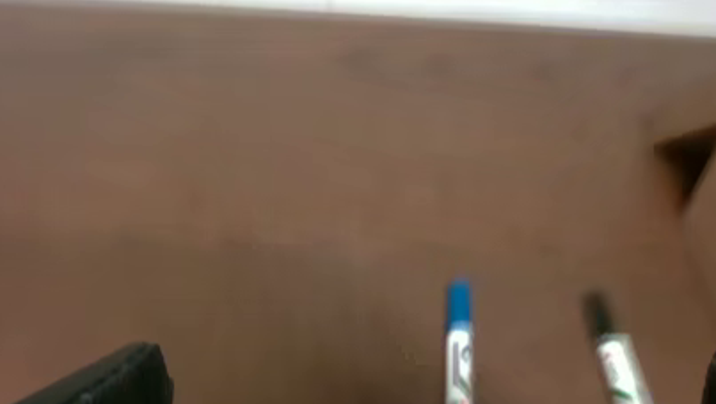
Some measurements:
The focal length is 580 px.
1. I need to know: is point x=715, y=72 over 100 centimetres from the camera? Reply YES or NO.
NO
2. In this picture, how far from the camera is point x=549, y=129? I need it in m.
0.538 metres
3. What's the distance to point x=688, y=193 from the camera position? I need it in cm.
47.0 centimetres
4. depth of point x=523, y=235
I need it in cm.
44.1 centimetres
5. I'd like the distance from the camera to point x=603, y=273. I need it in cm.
41.1 centimetres
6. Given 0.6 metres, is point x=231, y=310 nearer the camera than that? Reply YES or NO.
YES
